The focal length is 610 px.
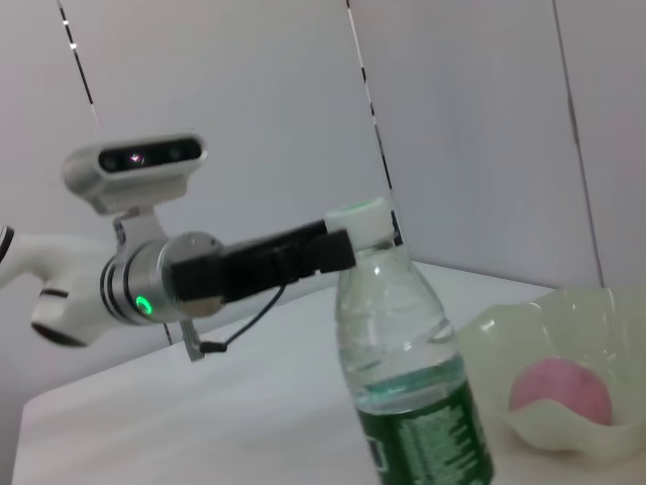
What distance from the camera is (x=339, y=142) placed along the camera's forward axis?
954 millimetres

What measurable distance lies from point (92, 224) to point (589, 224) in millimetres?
622

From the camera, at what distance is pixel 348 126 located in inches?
37.64

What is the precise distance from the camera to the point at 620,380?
477 mm

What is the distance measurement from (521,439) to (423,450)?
0.519 feet

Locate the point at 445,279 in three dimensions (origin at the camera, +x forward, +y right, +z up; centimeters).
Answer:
(86.3, 16.4, -5.0)

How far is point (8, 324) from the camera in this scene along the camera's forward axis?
807 mm

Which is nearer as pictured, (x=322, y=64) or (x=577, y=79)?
(x=577, y=79)

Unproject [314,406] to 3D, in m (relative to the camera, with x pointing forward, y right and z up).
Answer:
(0.581, -0.015, -0.154)

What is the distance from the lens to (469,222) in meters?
0.830

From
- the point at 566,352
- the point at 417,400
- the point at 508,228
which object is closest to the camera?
the point at 417,400

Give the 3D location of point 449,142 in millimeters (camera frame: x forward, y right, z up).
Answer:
(815, 159, 134)

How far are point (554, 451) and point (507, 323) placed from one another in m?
0.137

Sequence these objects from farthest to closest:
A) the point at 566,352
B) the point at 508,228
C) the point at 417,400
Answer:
the point at 508,228
the point at 566,352
the point at 417,400

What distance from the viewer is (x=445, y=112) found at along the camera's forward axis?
0.800 m

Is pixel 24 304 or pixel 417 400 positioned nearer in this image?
pixel 417 400

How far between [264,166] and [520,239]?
0.384 meters

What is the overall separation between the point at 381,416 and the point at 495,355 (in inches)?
8.88

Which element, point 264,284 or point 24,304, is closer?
point 264,284

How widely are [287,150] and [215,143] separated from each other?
4.28 inches

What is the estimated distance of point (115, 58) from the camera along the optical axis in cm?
81.5

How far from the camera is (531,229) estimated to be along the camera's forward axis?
2.376ft

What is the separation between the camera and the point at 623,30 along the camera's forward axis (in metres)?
0.536
